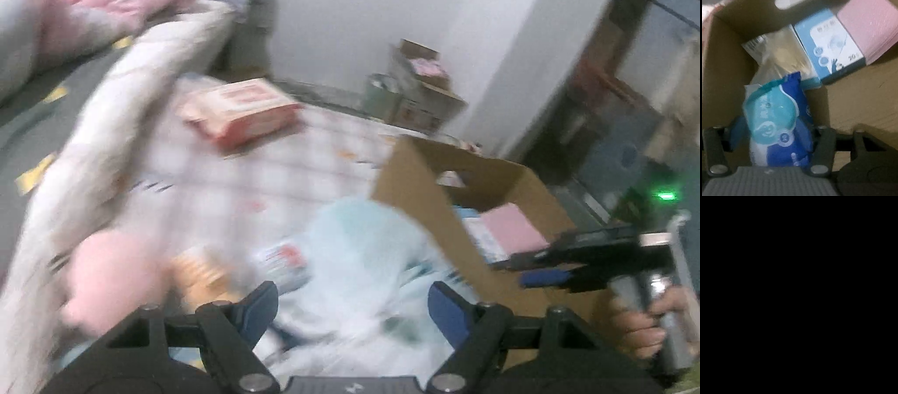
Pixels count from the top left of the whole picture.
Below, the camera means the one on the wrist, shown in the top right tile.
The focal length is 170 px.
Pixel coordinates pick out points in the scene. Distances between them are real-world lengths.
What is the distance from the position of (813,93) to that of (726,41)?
163mm

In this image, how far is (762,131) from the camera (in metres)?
0.199

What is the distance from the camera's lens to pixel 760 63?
28.0 cm

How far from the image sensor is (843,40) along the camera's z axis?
0.229 meters

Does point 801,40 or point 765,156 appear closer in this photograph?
point 765,156

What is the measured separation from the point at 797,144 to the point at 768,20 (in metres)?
0.217

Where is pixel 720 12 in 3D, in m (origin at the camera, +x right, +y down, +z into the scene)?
(-0.128, -0.142, 0.234)

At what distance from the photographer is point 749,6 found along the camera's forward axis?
24.2 cm

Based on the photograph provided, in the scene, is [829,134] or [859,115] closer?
[829,134]

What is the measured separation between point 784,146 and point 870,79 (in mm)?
145

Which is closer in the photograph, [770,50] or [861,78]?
[861,78]

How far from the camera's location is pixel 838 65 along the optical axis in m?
0.223

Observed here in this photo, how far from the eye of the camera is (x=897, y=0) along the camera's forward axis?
17.5 centimetres

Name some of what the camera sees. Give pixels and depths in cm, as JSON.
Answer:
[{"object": "blue tissue pack", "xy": [780, 120], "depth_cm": 19.8}]

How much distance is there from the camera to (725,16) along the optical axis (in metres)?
0.243

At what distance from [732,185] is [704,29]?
1.604ft

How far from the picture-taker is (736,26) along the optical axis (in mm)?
269

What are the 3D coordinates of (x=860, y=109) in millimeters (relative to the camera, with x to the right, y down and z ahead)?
(82, 17, 220)
